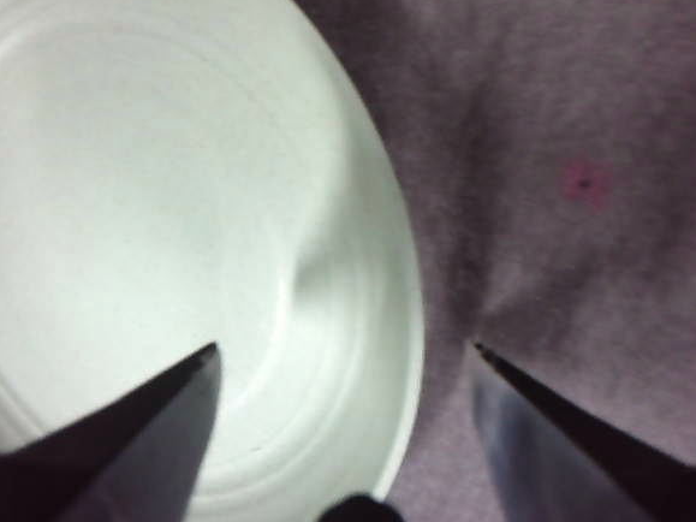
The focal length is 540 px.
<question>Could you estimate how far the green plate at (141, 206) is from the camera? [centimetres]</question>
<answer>Around 17.0 cm</answer>
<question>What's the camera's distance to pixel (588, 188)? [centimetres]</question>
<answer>Around 12.6 cm</answer>
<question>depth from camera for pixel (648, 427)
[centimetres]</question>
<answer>Around 13.5 cm</answer>
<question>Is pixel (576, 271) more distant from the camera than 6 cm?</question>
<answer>Yes</answer>
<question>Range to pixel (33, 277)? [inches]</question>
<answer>Around 7.6 in</answer>
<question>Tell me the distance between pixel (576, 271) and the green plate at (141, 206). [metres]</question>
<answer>Around 0.128 m</answer>
